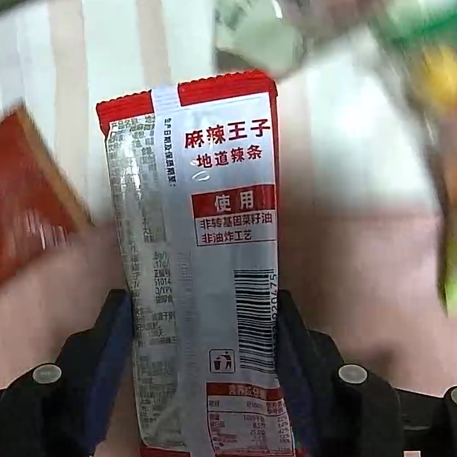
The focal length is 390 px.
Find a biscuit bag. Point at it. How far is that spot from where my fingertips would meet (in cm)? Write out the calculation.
Where the fingertips would meet: at (202, 312), depth ≈ 12.9 cm
Biscuit bag: at (192, 153), depth ≈ 10.1 cm
Forward = object depth − fingertip depth = 10.1 − 12.9 = -2.8 cm
Right of the fingertips ≈ -0.3 cm
Down from the fingertips ≈ -5.1 cm
Distance = √(forward² + right² + down²) = √((-2.8)² + (-0.3)² + (-5.1)²) = 5.8 cm
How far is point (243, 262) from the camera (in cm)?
10.2
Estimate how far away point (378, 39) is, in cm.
10.5
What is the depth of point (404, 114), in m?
0.105
